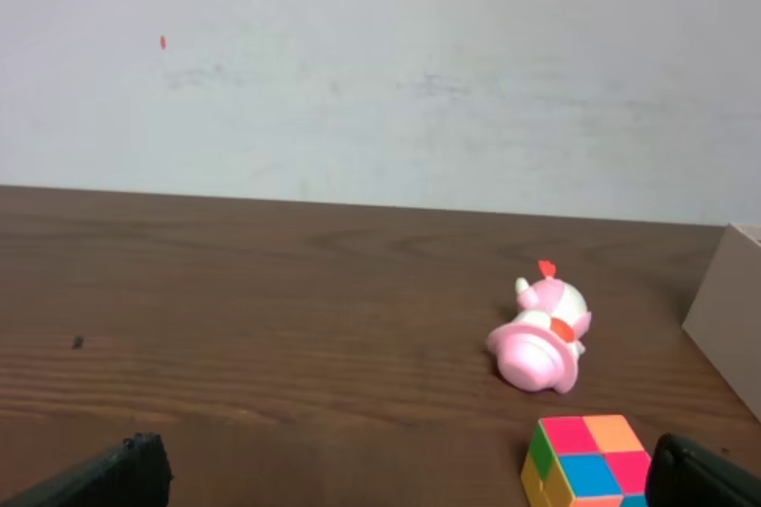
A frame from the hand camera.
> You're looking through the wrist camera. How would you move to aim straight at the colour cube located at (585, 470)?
right: 9.1 centimetres, then down: 11.7 centimetres
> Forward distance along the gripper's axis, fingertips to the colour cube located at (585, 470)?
roughly 10.9 centimetres
